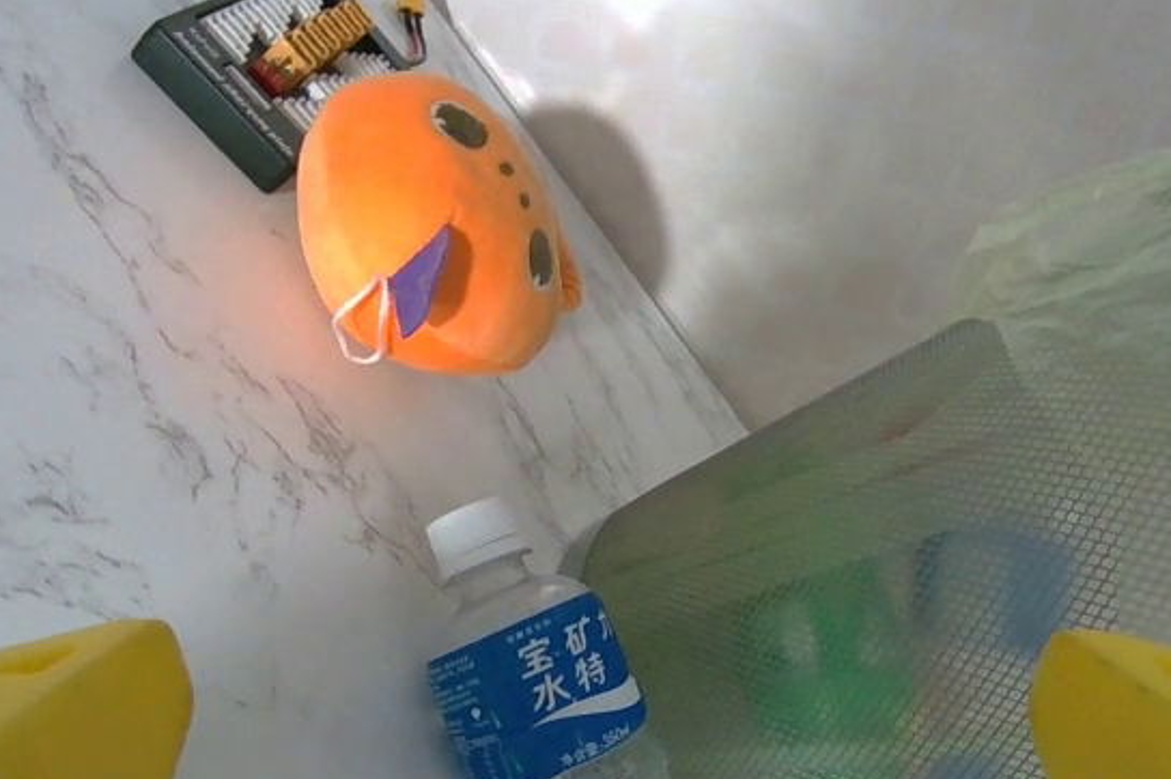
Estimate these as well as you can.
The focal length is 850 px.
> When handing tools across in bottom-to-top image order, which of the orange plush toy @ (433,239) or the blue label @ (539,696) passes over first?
the blue label
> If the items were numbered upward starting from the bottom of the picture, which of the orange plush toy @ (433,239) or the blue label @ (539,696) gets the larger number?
the orange plush toy
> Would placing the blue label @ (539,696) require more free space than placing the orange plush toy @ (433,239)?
no
